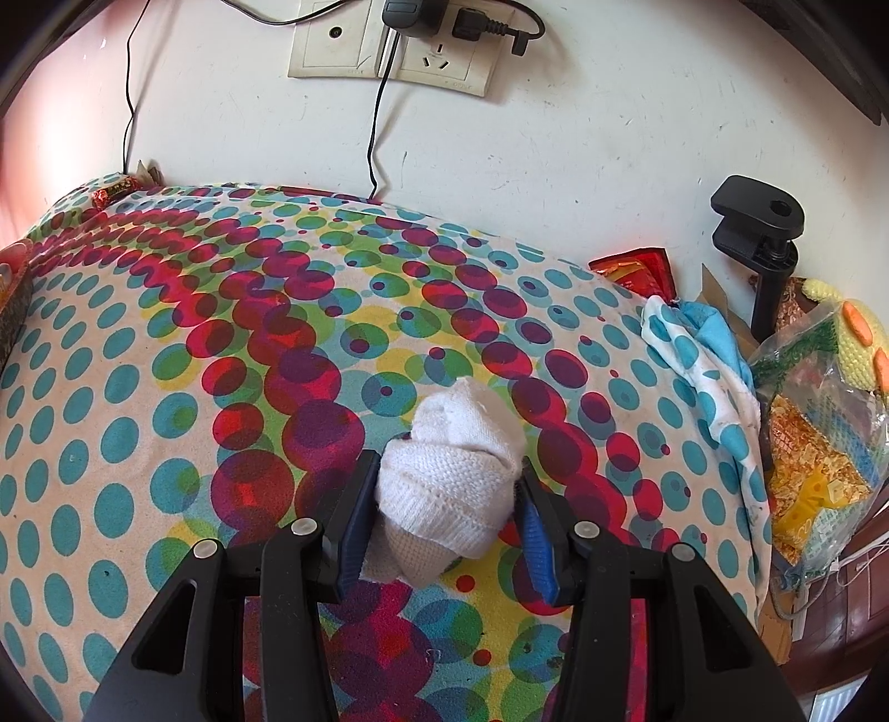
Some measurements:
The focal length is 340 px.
Would it be accurate to say the red packet at (638, 270) is farther from the camera than the rolled white sock at (450, 489)?
[A] yes
[B] no
A
To slide the red packet at (638, 270) away from the rolled white sock at (450, 489), which way do I push it, left or right, from the camera's view?
[A] left
[B] right
B
If a robot used the rolled white sock at (450, 489)'s position as its estimate of where the red packet at (638, 270) is, which way would that estimate be off in the image, right or left?
[A] right
[B] left
B
Would a gripper starting at the right edge of the image have more or less risk of hitting the bunched cloth at (700, 355) than one at the left edge?
[A] less
[B] more
B
With a dark bar growing down from the image's top, would the rolled white sock at (450, 489) stay uncovered longer than the red packet at (638, 270)?
[A] yes
[B] no
A
